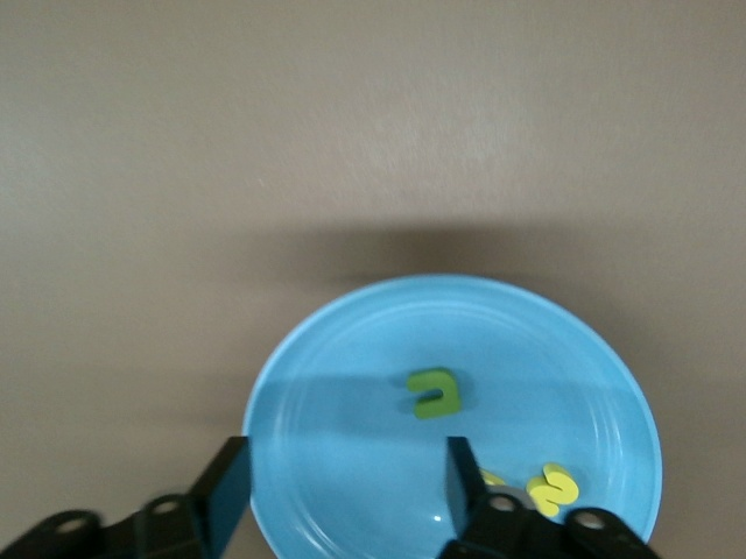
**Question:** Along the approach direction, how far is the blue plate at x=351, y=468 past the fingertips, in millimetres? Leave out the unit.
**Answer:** 67

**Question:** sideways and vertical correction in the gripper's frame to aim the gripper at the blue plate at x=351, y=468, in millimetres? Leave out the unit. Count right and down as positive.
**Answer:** [-3, 40]

